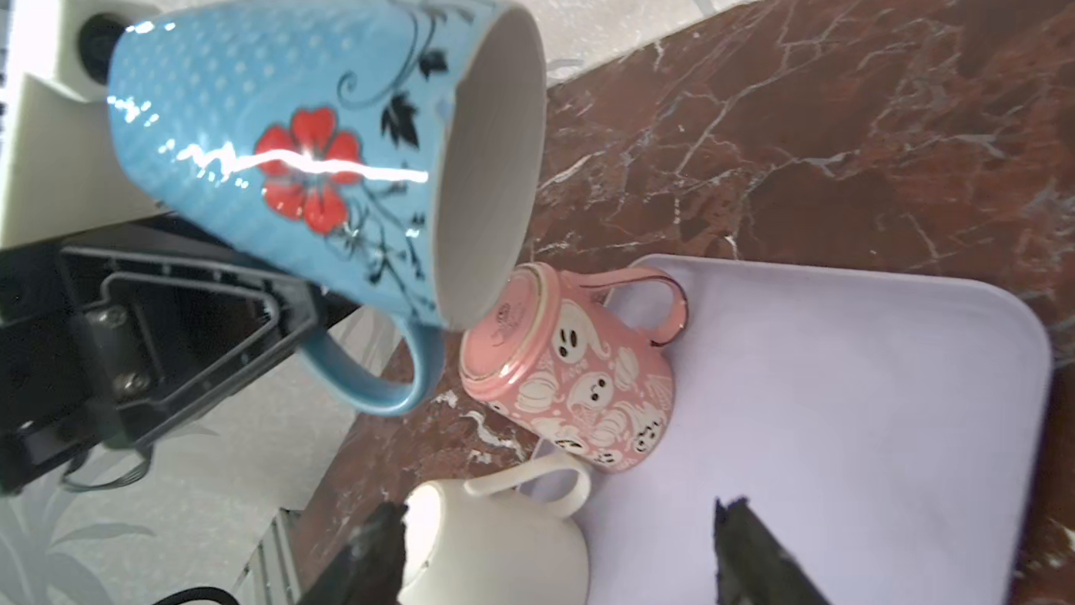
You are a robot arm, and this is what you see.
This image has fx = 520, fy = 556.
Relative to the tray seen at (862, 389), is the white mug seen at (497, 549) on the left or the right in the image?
left

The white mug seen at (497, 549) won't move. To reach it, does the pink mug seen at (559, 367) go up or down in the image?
down

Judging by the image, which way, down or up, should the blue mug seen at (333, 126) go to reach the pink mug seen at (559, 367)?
down

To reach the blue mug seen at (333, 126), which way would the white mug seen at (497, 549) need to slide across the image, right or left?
left

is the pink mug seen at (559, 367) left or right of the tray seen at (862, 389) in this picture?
left

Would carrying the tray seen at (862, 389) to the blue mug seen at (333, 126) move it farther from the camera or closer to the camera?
closer

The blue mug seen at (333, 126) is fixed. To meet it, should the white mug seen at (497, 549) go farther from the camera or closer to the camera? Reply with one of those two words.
closer

